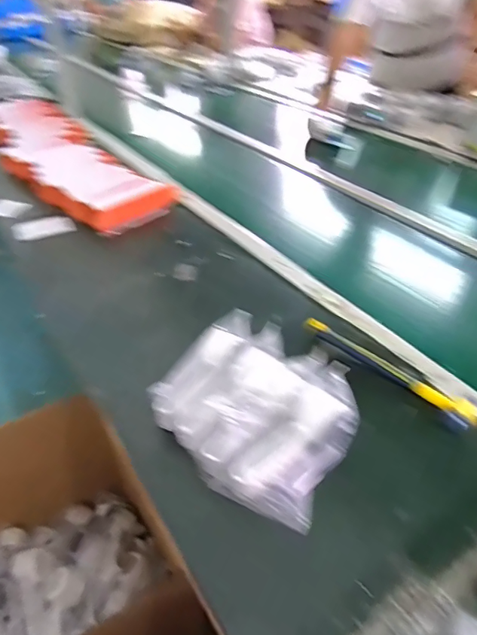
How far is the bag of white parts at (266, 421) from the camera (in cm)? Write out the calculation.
Opposite edges: (170, 370), (344, 456)
True size ~ 23.8 cm
Apparent size = sqrt((344 - 170)**2 + (456 - 370)**2) = 194 px
Focal length ~ 470 px
Depth = focal length * true size / apparent size = 470 * 23.8 / 194 = 57.7 cm
